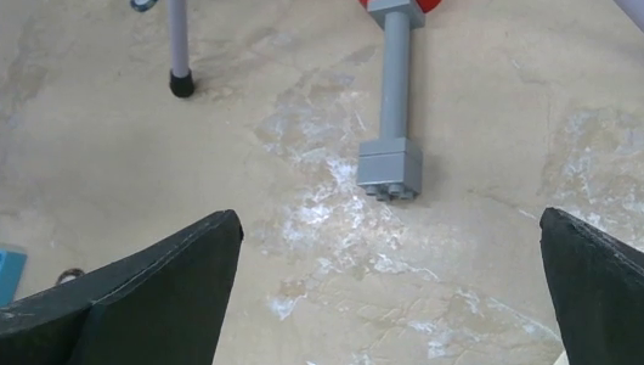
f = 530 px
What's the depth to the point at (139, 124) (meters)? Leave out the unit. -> 0.50
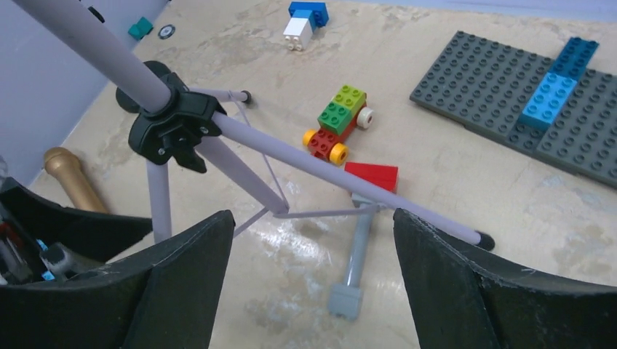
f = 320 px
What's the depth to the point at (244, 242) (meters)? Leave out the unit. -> 0.42
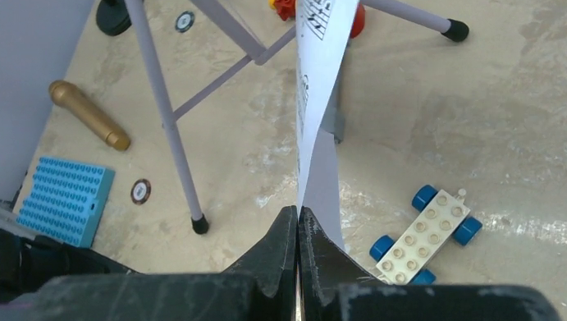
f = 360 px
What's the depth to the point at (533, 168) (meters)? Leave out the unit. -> 0.31
